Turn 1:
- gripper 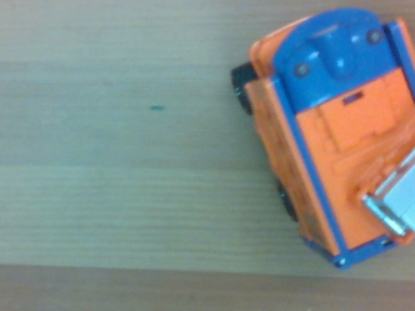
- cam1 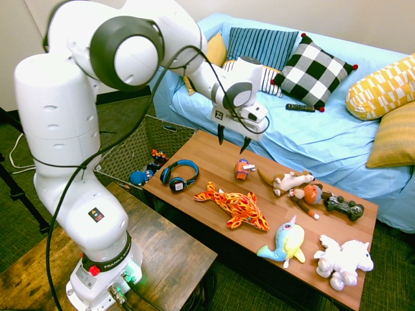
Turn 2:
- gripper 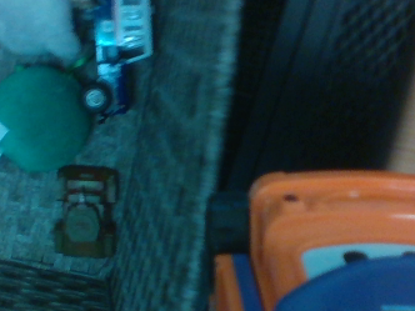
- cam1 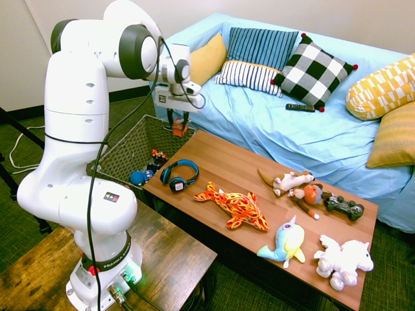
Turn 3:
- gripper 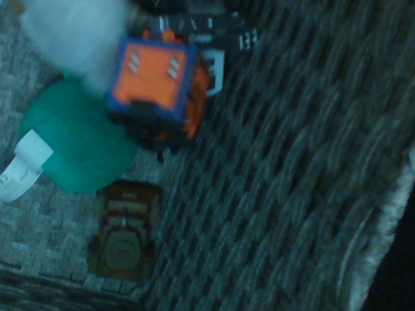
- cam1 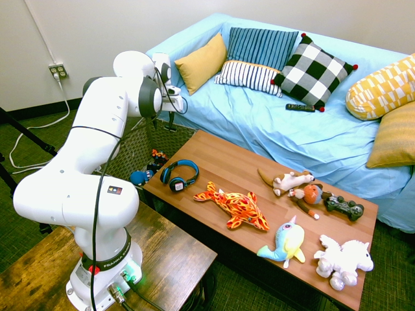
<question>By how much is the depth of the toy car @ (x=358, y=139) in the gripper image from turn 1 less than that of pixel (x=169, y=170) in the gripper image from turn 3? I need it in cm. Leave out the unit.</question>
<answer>30.7</answer>
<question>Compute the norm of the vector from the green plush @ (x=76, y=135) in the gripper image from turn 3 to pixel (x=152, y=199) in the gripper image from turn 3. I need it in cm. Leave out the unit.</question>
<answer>8.6</answer>
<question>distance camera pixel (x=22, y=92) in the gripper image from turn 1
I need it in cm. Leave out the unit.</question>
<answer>34.3</answer>
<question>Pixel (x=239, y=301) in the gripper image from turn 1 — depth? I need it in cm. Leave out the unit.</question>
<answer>34.6</answer>
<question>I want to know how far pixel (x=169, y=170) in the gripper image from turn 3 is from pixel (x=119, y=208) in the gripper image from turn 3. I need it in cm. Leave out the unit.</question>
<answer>4.8</answer>
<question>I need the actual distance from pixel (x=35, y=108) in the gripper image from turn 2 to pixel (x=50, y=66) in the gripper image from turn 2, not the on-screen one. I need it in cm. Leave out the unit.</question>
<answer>4.0</answer>
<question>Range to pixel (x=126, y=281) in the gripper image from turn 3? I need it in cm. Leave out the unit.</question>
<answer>59.8</answer>
